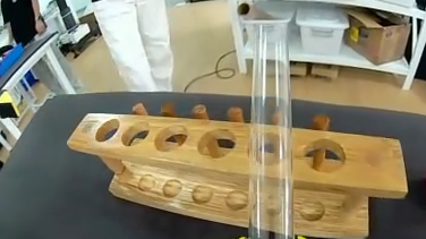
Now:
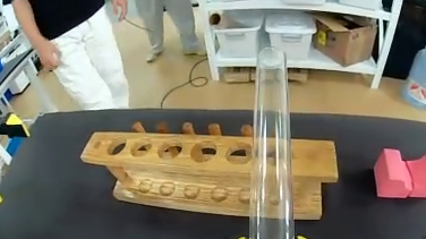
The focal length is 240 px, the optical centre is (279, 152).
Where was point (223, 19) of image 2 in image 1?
[252, 10]
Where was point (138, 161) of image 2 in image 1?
[130, 151]
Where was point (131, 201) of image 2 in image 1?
[131, 199]
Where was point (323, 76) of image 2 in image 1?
[354, 74]
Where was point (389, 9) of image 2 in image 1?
[423, 8]
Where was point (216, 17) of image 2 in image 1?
[245, 7]
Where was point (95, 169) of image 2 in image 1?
[90, 159]
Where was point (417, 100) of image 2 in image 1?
out of view
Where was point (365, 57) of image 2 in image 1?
[397, 56]
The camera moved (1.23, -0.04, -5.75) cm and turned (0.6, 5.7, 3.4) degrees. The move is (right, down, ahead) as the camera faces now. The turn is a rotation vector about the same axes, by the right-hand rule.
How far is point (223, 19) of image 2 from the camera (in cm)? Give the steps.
Match in image 1: (252, 10)
Lens distortion: too large to triangulate
Depth ≈ 121.9 cm
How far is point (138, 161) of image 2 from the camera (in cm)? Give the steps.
Match in image 1: (130, 151)
Lens distortion: too large to triangulate
Depth ≈ 17.7 cm
